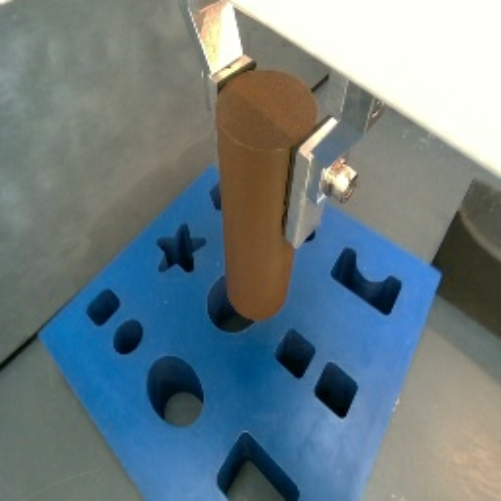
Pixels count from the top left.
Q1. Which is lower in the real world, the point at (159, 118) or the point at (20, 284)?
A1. The point at (20, 284)

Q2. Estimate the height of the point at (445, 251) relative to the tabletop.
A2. Around 0.040 meters

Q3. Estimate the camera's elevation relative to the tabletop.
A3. Around 0.251 meters

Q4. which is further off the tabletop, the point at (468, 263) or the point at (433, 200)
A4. The point at (468, 263)

